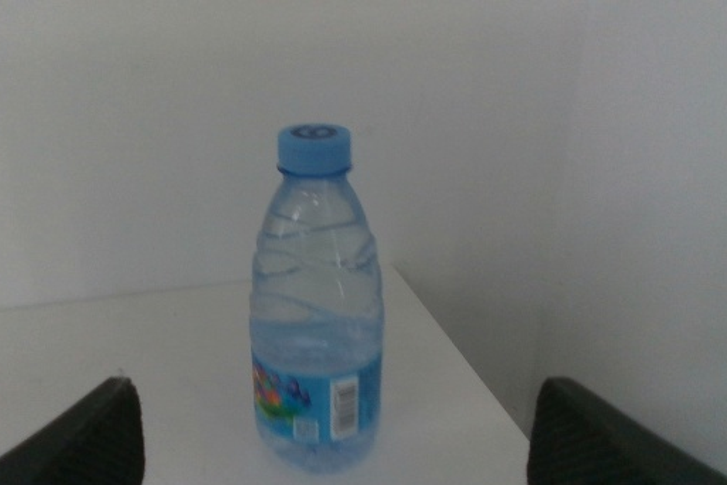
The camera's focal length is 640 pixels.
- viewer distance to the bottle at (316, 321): 0.272 meters
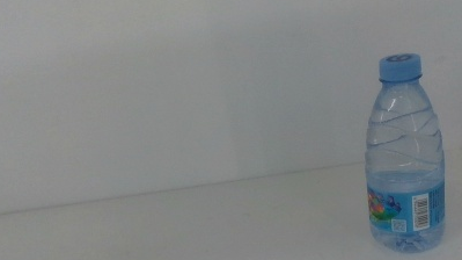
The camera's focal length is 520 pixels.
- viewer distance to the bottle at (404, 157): 0.413 meters
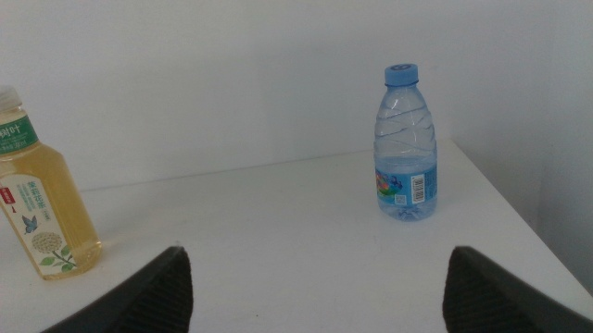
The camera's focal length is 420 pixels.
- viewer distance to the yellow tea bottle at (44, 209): 0.426 meters
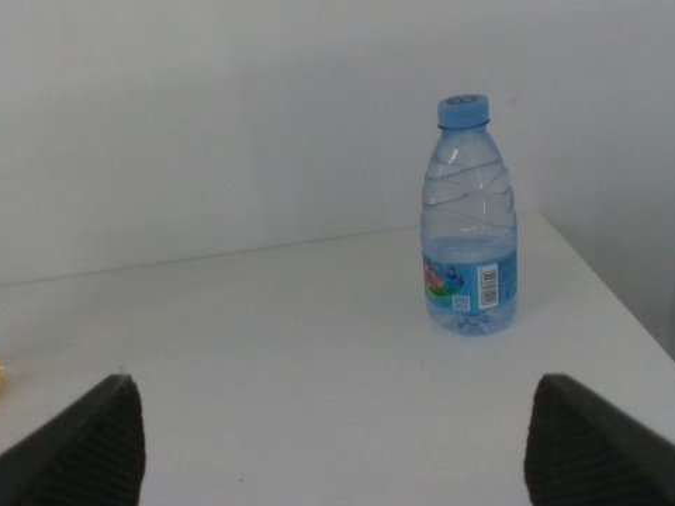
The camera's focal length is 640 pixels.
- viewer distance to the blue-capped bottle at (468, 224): 0.413 meters
